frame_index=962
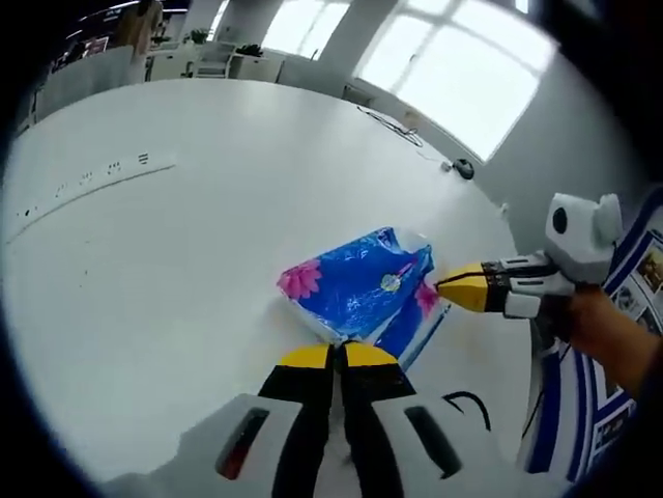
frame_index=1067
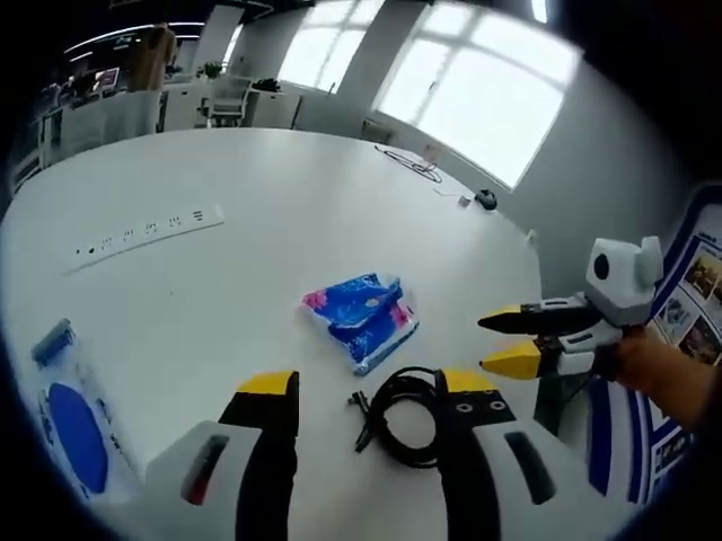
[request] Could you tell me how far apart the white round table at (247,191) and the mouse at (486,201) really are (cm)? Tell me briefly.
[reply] ~128.7 centimeters
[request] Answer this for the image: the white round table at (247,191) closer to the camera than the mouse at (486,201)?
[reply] Yes.
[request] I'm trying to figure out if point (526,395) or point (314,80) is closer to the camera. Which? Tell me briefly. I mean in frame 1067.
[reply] Point (526,395) is nearer the lens.
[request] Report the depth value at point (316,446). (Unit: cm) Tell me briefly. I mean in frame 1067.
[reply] Looks like 16.4 centimeters.
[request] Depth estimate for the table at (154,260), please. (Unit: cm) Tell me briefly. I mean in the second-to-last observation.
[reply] Depth: 12.0 centimeters.
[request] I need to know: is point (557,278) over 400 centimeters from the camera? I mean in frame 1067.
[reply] No.
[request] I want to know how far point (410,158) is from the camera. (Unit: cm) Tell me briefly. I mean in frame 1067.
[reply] I'd estimate 137.9 centimeters.
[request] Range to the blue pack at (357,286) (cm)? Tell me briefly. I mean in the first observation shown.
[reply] Maybe 14.9 centimeters.
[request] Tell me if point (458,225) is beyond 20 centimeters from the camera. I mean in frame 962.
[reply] Yes.
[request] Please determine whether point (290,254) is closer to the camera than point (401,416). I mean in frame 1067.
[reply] No.
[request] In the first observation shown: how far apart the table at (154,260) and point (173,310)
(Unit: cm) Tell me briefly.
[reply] Around 4.4 centimeters.
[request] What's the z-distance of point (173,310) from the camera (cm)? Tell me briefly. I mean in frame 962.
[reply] Depth: 10.9 centimeters.
